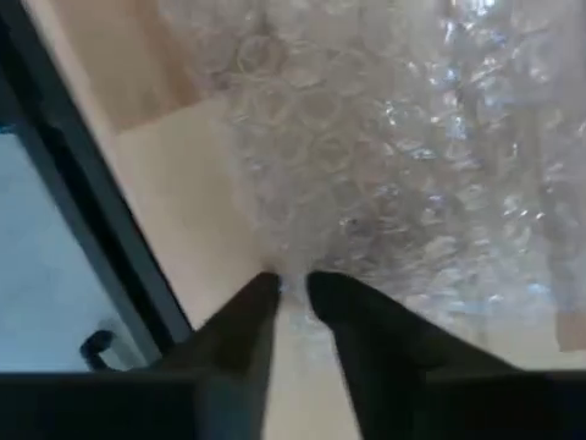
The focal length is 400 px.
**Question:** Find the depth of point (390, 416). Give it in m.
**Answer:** 0.070 meters.

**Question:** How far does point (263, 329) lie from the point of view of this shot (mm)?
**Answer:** 74 millimeters.

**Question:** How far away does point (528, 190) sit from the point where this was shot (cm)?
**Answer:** 9.7 centimeters.

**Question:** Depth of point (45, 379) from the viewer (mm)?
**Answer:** 32 millimeters.

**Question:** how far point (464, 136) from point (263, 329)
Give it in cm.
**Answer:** 6.3 centimeters.

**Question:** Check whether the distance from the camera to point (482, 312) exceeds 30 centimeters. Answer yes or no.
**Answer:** No.

